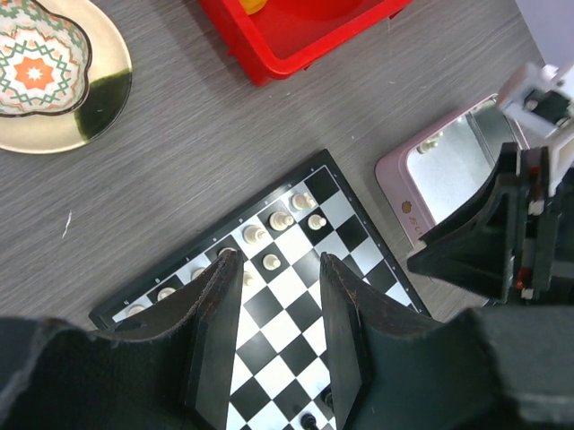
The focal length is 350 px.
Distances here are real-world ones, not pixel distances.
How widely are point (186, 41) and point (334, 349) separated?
0.351 m

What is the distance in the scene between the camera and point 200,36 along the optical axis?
1.181 feet

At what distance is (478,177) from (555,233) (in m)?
0.277

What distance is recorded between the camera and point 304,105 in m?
0.397

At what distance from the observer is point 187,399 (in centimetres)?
6.5

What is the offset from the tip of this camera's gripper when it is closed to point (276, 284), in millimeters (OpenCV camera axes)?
(-8, 50, 207)

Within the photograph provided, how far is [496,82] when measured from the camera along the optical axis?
0.506m

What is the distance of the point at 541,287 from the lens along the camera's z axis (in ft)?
0.806

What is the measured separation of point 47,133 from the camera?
0.300m

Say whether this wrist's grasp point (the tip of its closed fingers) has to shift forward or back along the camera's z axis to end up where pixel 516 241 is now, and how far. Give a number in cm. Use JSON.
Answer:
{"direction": "forward", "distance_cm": 9.1}

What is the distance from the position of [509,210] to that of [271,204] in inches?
8.21

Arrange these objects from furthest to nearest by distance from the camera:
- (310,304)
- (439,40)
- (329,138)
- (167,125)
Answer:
(439,40), (329,138), (310,304), (167,125)

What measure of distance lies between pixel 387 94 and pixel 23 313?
444 millimetres

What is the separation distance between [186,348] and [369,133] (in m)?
0.399

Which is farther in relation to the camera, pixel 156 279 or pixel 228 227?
pixel 228 227

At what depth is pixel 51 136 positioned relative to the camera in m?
0.301

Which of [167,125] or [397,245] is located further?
[397,245]

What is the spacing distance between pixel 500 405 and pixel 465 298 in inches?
19.20

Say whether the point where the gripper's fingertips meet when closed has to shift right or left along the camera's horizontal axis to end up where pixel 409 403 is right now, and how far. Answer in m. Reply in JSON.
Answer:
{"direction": "right", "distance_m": 0.022}

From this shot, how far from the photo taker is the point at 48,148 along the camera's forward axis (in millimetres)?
295

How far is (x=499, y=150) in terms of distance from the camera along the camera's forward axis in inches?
18.91

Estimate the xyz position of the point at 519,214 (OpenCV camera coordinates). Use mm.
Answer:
(152, -2, 228)

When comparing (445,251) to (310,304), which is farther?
(310,304)

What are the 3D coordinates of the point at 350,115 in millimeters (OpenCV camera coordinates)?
(74, -121, 417)

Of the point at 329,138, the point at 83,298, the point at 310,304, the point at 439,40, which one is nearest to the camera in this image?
the point at 83,298

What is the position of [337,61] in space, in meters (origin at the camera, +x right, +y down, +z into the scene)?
(0.059, -0.184, 0.415)

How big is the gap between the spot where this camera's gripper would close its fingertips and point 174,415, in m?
0.088
